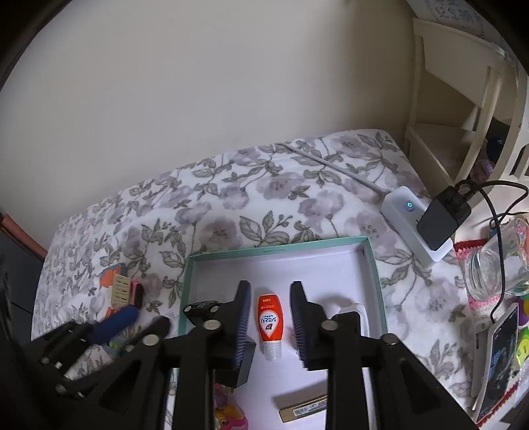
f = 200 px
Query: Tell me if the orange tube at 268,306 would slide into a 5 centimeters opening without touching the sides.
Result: yes
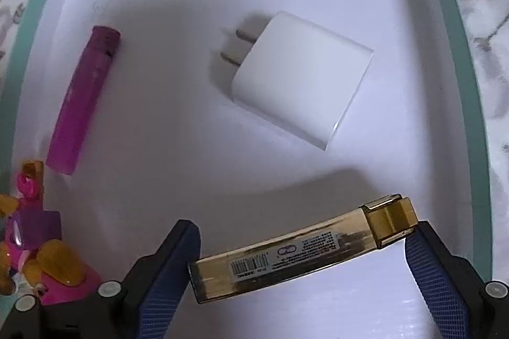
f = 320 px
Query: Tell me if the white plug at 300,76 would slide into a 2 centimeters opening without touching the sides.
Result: no
